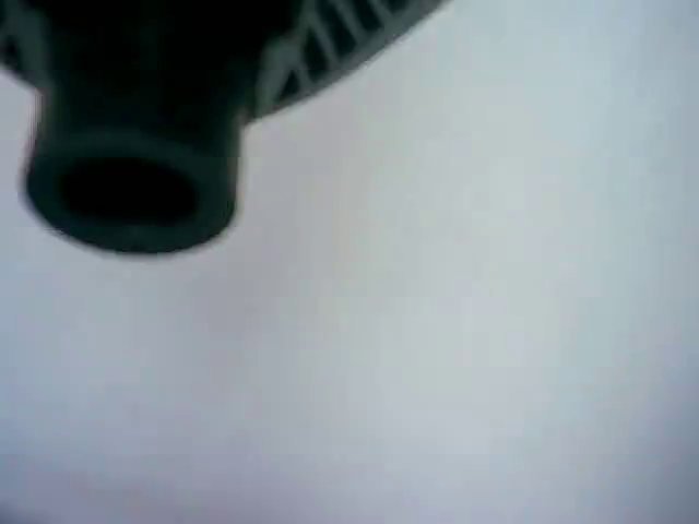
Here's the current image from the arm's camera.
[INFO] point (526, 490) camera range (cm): 24.7
